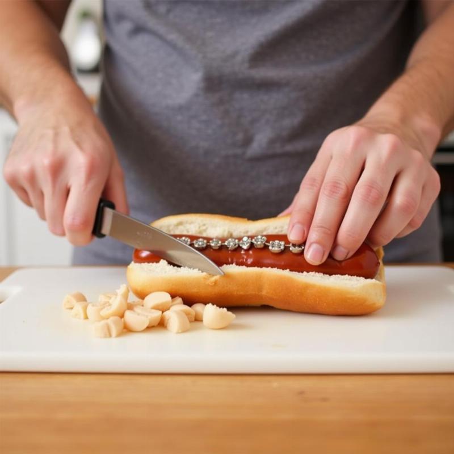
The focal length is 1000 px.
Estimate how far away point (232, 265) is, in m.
0.699
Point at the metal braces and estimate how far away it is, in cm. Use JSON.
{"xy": [243, 244], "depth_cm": 69.6}
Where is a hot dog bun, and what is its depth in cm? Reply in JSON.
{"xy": [253, 277], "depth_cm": 68.3}
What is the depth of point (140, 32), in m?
0.887
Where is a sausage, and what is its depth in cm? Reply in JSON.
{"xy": [281, 259], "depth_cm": 68.4}
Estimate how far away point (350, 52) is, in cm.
87.3
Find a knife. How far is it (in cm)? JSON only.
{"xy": [148, 238], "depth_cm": 72.1}
